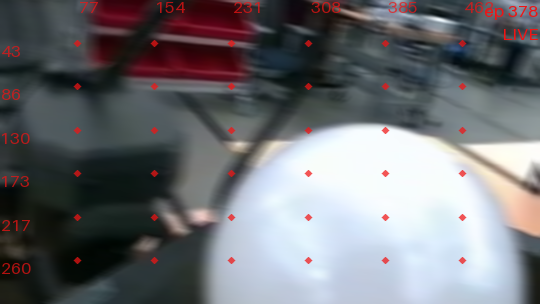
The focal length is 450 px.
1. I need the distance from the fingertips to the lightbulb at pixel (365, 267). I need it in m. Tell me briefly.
0.032 meters away.
